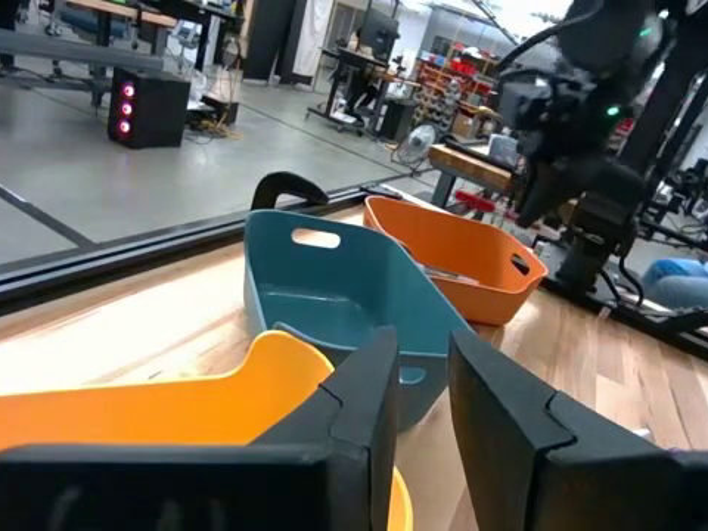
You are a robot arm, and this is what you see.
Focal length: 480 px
Q1. Which is nearer to us in this shot, the spot at (443, 31) or the spot at (232, 219)? Answer in a sentence.
A1. The spot at (232, 219) is nearer.

Q2. Which is nearer to us in this shot, the spot at (581, 179) or the spot at (627, 372)? Answer in a sentence.
A2. The spot at (581, 179) is nearer.

Q3. Which is nearer to us in this shot, the spot at (126, 65) or the spot at (347, 98)? Answer in a sentence.
A3. The spot at (126, 65) is nearer.

Q4. how far between the spot at (398, 497) and the spot at (581, 179)
Tell me briefly.
A4. ~37.0 cm

Q5. Distance from the spot at (627, 372) to the spot at (443, 31)? Tell me briefly.
A5. Just about 468.3 cm.

Q6. camera to the spot at (398, 497) distance pls
Tell me briefly.
A6. 18.8 cm from the camera.

Q7. Between the spot at (232, 219) and the spot at (126, 65), how far is it? Tell me briefly.
A7. 370.7 cm or so.

